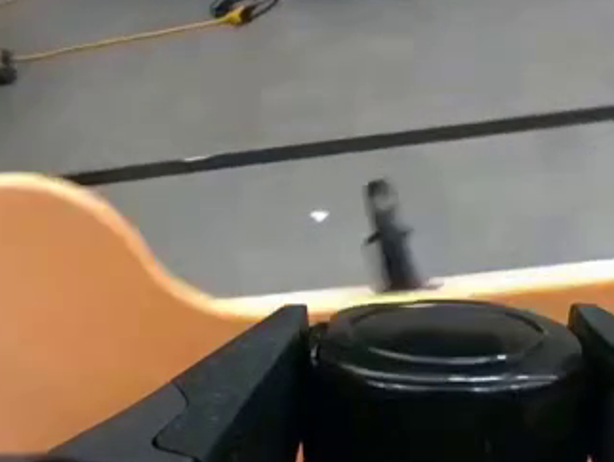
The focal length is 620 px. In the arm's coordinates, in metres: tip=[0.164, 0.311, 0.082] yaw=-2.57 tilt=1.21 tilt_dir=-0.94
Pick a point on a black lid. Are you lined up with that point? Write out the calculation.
Black lid: pixel (328, 399)
Spot straight below the gripper: (444, 337)
Error right in the image ~ -0.017 m
Error up in the image ~ -0.019 m
Image right, in the arm's axes = (cos(yaw), sin(yaw)) = (cos(-2.57), sin(-2.57)) = (-0.841, -0.541)
Image up, in the arm's axes = (-sin(yaw), cos(yaw)) = (0.541, -0.841)
Move = error right * image right + error up * image up = -0.017 * (-0.841, -0.541) + (-0.019) * (0.541, -0.841) = (0.004, 0.025) m
New position = tip + move = (0.164, 0.311) + (0.004, 0.025) = (0.168, 0.336) m
Length of the move = sqrt(0.004**2 + 0.025**2) = 0.025 m
Lined up (within 0.02 m)? 0.025 >= 0.02, so no
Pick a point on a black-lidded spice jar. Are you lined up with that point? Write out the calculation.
Black-lidded spice jar: pixel (437, 424)
Spot straight below the gripper: (444, 337)
Error right in the image ~ -0.002 m
Error up in the image ~ -0.025 m
Image right, in the arm's axes = (cos(yaw), sin(yaw)) = (cos(-2.57), sin(-2.57)) = (-0.841, -0.541)
Image up, in the arm's axes = (-sin(yaw), cos(yaw)) = (0.541, -0.841)
Move = error right * image right + error up * image up = -0.002 * (-0.841, -0.541) + (-0.025) * (0.541, -0.841) = (-0.012, 0.022) m
New position = tip + move = (0.164, 0.311) + (-0.012, 0.022) = (0.152, 0.333) m
Length of the move = sqrt((-0.012)**2 + 0.022**2) = 0.025 m
Lined up (within 0.02 m)? 0.025 >= 0.02, so no
